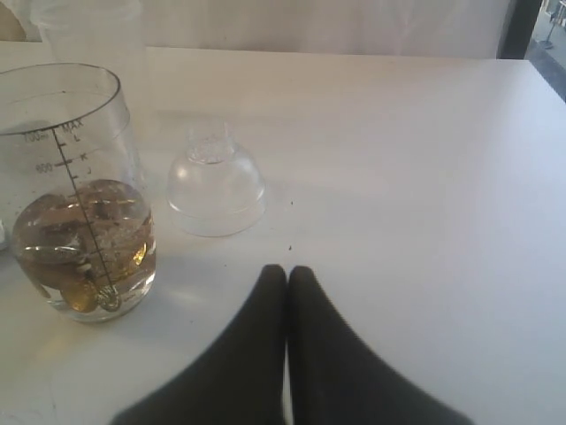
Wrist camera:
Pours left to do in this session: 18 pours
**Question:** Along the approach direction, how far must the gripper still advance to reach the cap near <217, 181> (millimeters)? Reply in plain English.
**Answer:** 229 millimeters.

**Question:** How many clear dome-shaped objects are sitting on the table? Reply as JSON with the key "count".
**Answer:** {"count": 1}

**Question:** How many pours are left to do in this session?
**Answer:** There are 18 pours left to do.

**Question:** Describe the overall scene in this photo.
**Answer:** A pale tabletop holds a clear measuring container partly filled with amber liquid on the left, with a clear dome-shaped object beside it. Another clear container is partly visible behind them, and the right side of the table is mostly empty. Dark gripper fingers reach in from the bottom edge.

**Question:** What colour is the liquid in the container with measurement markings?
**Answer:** Amber brown

